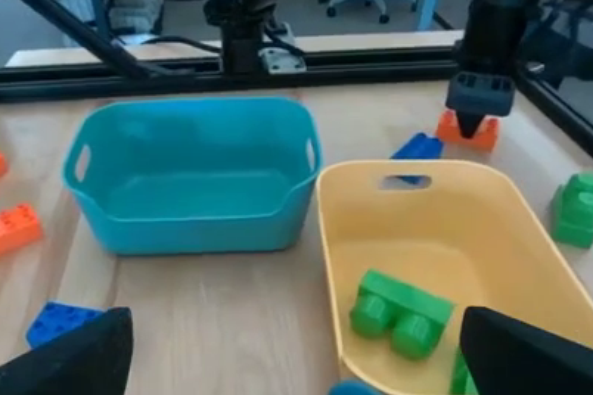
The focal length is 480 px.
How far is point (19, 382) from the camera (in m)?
0.068
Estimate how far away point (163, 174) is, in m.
0.475
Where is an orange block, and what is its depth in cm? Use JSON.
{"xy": [8, 229], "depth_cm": 40.0}
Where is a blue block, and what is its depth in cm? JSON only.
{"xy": [61, 317], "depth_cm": 32.8}
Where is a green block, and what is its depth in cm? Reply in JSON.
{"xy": [394, 307], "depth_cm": 31.8}
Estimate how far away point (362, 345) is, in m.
0.327
